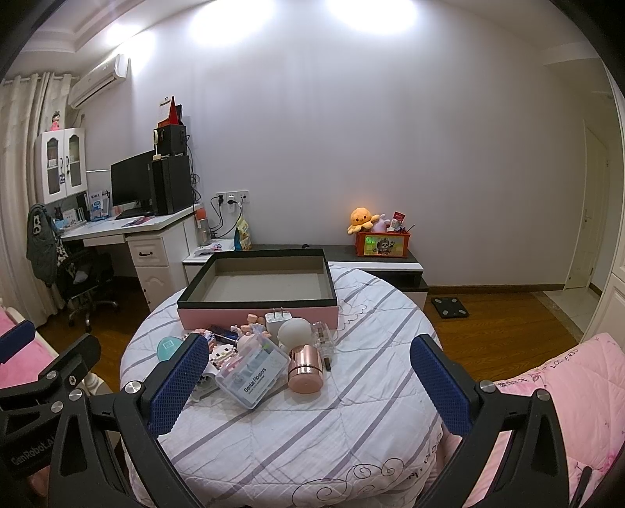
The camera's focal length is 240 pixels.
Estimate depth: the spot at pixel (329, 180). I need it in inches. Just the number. 59.2
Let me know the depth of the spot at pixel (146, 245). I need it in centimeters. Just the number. 118.1
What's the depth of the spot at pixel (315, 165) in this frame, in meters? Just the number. 1.468
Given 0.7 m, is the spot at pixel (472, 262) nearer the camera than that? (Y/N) N
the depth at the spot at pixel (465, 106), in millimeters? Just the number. 1159
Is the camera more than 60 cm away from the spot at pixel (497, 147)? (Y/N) Y
